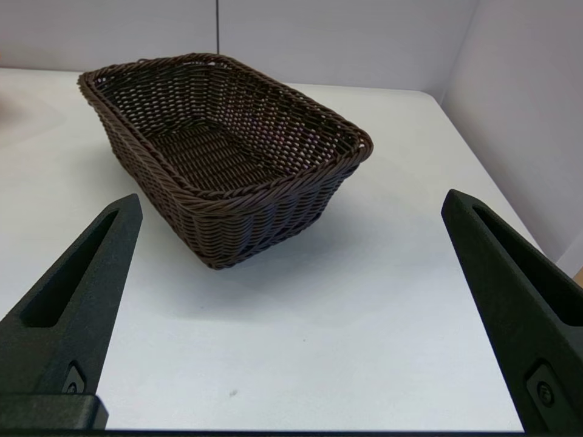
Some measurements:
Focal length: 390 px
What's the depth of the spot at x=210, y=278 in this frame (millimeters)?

It's 333 millimeters away.

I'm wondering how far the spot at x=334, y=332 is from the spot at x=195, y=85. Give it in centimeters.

About 36.9 centimeters apart.

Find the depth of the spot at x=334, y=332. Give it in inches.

Maybe 12.0 inches.

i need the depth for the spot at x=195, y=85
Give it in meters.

Estimated at 0.508 meters.

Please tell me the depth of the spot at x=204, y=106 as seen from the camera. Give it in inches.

Estimated at 20.6 inches.

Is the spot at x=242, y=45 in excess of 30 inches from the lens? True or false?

false

